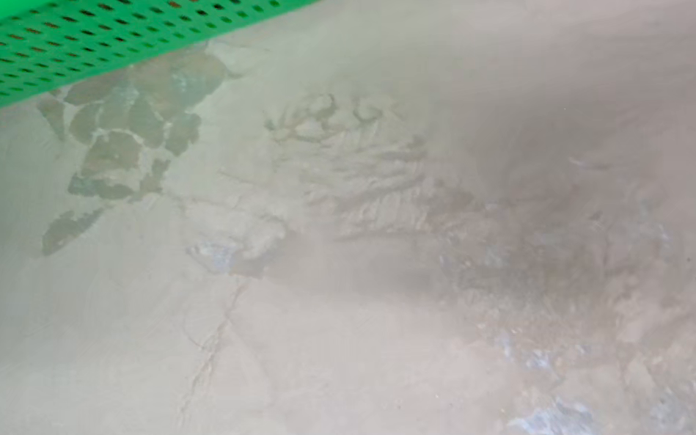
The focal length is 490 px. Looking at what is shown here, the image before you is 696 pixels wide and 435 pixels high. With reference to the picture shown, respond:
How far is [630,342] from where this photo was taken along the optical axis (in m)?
0.171

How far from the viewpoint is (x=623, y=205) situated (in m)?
0.178

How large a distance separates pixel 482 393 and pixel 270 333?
9.2cm

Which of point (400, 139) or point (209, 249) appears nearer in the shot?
point (400, 139)

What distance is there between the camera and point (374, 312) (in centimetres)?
20.6

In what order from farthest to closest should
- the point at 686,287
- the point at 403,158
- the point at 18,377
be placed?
1. the point at 18,377
2. the point at 403,158
3. the point at 686,287

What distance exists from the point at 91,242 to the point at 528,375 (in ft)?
0.672

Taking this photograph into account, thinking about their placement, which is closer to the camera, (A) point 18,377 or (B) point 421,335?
(B) point 421,335

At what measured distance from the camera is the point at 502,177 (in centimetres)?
19.6

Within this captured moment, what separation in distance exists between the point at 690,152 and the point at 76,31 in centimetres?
24.1

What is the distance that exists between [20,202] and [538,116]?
249 millimetres

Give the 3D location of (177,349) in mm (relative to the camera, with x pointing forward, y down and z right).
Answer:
(234, 53, -71)

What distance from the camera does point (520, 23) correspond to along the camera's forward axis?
0.203m

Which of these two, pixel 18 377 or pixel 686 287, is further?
pixel 18 377

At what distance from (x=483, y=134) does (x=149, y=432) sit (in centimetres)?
18.5

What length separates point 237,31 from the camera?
0.249m

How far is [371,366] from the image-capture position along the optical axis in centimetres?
20.3

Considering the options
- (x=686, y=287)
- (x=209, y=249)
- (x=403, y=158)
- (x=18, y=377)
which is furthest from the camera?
(x=18, y=377)

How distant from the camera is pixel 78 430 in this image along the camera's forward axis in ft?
0.799

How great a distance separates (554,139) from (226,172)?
14.6 cm

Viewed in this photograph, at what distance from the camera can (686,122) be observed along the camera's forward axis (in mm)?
174

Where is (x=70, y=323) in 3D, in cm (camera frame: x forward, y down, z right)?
(25.3, 4.5, -12.2)

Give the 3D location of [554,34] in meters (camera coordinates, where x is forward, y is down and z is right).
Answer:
(0.197, -0.073, 0.088)
